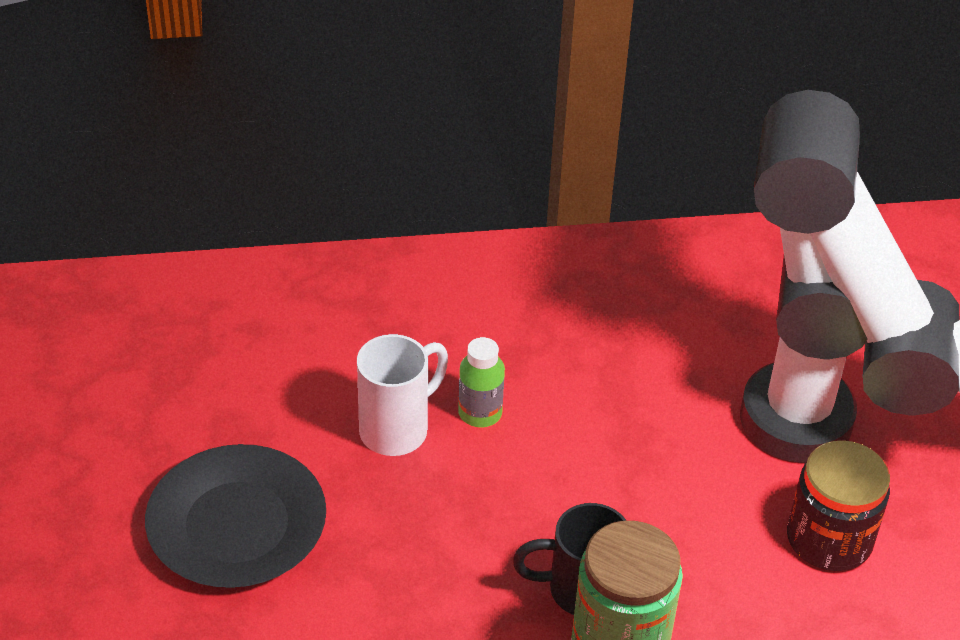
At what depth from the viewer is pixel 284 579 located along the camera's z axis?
1.649 metres

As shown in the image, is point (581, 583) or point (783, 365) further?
point (783, 365)

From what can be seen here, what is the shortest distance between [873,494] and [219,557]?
60.6 cm

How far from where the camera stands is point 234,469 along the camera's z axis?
1.726 meters

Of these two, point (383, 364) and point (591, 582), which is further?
point (383, 364)

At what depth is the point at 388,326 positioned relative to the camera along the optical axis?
1.879 meters

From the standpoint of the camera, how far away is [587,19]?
2.755 m

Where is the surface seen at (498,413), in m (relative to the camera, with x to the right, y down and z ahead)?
(0.019, 0.094, 1.783)

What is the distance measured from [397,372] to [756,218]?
1.631ft

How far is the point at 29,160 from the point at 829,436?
6.960 feet

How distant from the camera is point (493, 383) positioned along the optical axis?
1742 millimetres

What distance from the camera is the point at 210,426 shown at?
1776 mm

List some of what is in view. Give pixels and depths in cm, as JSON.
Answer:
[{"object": "jar", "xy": [839, 505], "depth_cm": 160.4}]

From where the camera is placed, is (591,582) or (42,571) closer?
(591,582)

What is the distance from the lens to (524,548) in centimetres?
159.8

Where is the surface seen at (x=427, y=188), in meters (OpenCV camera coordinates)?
(-0.101, -0.253, 3.408)

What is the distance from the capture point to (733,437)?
5.858 feet

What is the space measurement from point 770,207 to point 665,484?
331 mm
